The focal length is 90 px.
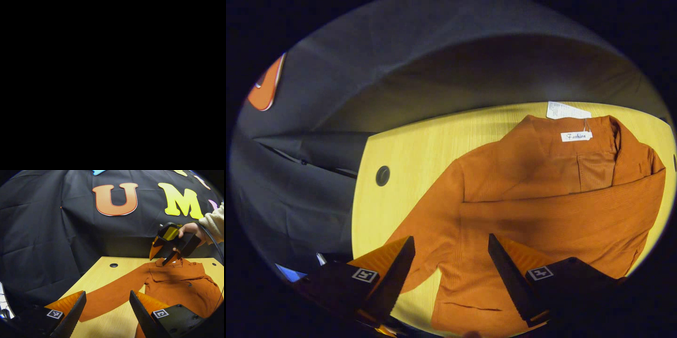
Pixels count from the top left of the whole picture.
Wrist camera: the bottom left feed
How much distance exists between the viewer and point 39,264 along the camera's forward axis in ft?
1.544

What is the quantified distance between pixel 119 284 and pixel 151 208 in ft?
1.661

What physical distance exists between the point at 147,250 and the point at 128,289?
36.1cm

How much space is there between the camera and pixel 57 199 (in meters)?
0.451

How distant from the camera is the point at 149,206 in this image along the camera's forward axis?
43.7 cm

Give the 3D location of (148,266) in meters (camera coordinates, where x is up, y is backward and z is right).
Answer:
(-0.083, -0.499, 0.216)

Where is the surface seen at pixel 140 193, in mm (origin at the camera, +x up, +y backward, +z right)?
(432, -417, 184)

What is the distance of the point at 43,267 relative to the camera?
1.652ft

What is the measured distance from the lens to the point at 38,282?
18.81 inches

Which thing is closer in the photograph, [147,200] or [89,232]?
[147,200]

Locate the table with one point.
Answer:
[104,332]

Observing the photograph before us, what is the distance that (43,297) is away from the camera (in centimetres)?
49.3

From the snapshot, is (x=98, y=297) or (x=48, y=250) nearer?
(x=98, y=297)

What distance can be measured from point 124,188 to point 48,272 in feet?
2.781

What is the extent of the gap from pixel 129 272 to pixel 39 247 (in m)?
0.596

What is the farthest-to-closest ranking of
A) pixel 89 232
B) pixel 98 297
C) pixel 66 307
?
1. pixel 89 232
2. pixel 98 297
3. pixel 66 307

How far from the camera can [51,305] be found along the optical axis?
0.253 feet

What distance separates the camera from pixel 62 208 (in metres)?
0.514
